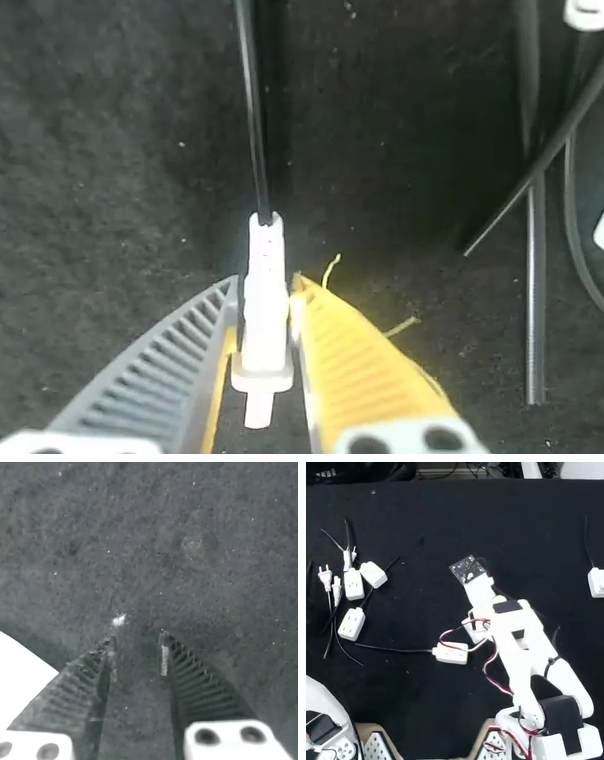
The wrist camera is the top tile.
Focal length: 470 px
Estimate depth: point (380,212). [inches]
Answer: Approximately 4.5 in
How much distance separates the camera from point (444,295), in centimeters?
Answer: Approximately 12.7 cm
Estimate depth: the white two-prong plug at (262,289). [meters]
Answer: Approximately 0.111 m
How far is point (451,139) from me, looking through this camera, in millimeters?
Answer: Approximately 105 mm
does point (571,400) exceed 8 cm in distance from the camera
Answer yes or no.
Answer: Yes
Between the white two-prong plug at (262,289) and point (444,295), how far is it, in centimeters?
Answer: Approximately 5.0 cm
